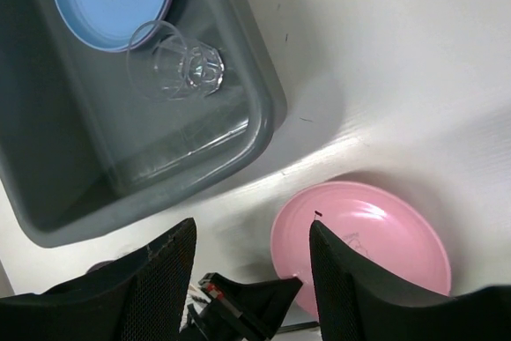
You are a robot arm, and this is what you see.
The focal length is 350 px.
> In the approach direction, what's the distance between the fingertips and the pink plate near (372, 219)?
144 mm
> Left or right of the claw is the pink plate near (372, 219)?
right
